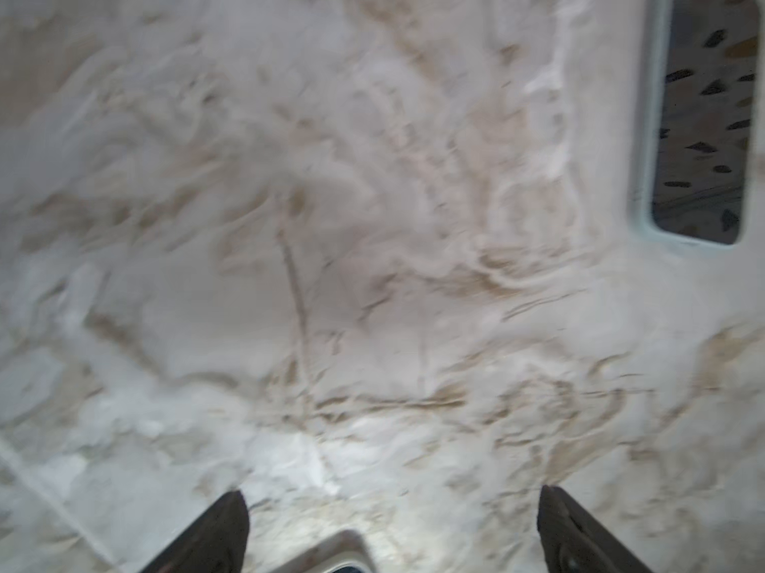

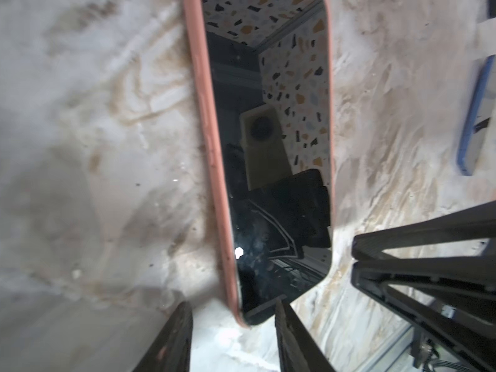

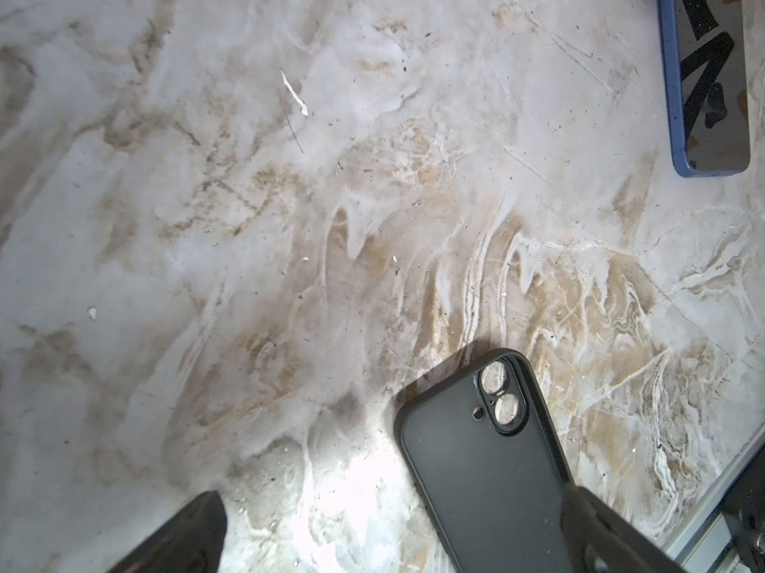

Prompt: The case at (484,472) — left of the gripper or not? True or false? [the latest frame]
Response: False.

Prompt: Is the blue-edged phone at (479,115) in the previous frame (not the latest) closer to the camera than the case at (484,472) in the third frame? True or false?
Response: False.

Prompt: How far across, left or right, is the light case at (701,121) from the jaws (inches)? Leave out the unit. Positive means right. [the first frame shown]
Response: +7.3

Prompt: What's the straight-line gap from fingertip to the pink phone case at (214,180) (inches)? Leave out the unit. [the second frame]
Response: 2.3

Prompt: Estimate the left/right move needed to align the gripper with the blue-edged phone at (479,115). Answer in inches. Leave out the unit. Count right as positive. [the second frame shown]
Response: +13.3

